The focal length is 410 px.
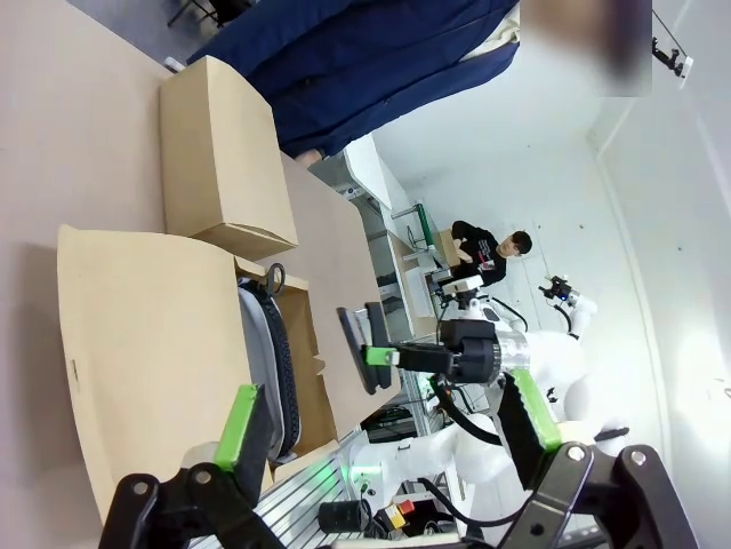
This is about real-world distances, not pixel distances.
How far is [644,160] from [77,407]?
12.101 ft

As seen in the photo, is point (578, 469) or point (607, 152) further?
point (607, 152)

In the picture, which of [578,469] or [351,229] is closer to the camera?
[578,469]

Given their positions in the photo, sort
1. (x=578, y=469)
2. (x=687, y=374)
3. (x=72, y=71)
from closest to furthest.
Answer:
(x=578, y=469) < (x=72, y=71) < (x=687, y=374)

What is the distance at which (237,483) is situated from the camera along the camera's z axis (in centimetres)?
9.3

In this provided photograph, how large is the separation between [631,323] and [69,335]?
3.865m

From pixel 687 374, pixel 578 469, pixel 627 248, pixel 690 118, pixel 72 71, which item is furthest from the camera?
pixel 627 248

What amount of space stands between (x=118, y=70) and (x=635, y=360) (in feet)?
12.762

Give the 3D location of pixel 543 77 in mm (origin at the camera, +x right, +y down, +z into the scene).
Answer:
(1367, -1562, 2722)

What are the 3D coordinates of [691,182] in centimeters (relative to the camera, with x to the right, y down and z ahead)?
(231.7, -69.6, 223.5)

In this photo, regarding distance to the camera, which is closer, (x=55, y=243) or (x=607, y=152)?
(x=55, y=243)

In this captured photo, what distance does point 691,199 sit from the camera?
227.7 centimetres

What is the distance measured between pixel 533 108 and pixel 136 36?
295.2 cm

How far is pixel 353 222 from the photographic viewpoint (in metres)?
1.201

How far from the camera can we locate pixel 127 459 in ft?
0.776

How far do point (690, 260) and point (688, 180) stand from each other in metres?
0.598

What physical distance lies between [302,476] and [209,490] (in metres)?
0.842

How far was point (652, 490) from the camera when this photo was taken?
70 mm

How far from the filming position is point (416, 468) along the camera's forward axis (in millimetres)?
1005

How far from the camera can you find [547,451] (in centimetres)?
9.5

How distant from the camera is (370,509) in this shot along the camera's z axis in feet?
3.030

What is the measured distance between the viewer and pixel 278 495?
0.731 metres

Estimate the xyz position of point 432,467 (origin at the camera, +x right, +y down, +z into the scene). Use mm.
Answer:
(175, 487, 1000)
